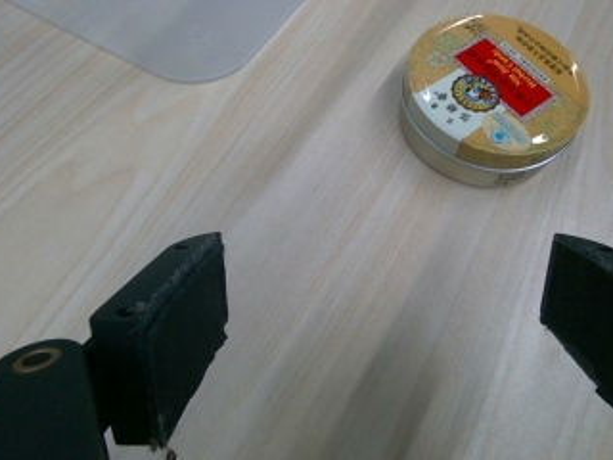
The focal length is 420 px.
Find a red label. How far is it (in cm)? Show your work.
Pixel: (487, 62)
Edge pixels: (472, 48), (538, 107)
Size in pixels = √((538 − 472)² + (107 − 48)²) = 89 px
Real size ≈ 3.5 cm
Distance from the camera = focal length × real size / size in pixels = 420 × 3.5 / 89 = 16.5 cm
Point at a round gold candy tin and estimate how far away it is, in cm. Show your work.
Pixel: (493, 110)
Edge pixels: (403, 100), (587, 100)
Size in pixels = 587 − 403 = 184 px
Real size ≈ 7.0 cm
Distance from the camera = focal length × real size / size in pixels = 420 × 7.0 / 184 = 16.0 cm
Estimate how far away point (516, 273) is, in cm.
15.2
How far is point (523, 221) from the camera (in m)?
0.161
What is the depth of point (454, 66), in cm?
16.0
